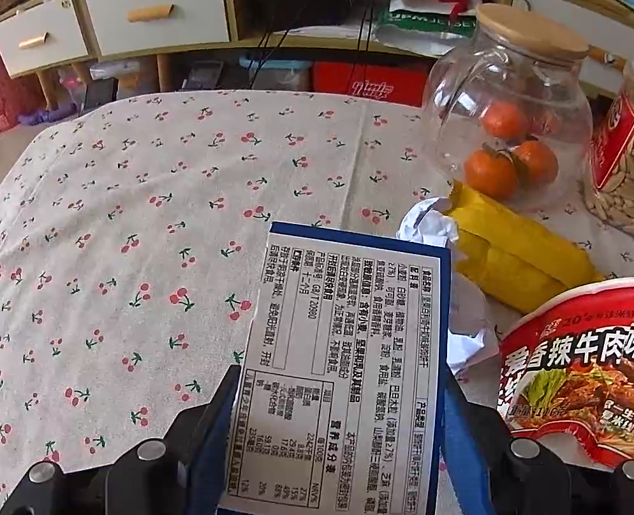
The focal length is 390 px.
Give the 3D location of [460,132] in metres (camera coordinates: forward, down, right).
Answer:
(0.251, -0.088, 0.098)

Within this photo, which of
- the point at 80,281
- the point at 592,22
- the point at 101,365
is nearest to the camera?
the point at 101,365

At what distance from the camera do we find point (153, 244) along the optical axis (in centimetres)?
25.4

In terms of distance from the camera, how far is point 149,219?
0.881 feet

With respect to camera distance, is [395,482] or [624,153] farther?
[624,153]

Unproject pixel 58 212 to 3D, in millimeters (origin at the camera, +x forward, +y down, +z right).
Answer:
(281, -41, -220)

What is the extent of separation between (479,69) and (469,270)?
0.13 metres

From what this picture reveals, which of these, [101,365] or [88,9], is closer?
[101,365]

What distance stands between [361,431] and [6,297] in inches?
11.41

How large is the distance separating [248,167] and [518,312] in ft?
0.71

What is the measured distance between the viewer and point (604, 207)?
25.6cm

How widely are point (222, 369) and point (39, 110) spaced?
52.66 inches

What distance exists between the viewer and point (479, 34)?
0.713ft

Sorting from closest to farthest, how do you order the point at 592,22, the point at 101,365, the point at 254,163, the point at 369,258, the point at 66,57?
1. the point at 369,258
2. the point at 101,365
3. the point at 254,163
4. the point at 592,22
5. the point at 66,57

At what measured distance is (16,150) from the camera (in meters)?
0.95

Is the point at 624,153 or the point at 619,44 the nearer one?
the point at 624,153

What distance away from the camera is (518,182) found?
0.26 meters

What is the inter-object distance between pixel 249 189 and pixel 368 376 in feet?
0.67

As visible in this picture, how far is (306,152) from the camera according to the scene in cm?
30.1

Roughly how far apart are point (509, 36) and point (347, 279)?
0.659 feet

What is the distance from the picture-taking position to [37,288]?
0.24m

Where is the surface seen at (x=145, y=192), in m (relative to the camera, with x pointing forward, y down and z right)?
(0.286, -0.052, -0.134)

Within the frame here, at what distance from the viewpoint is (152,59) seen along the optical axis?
2.743 ft
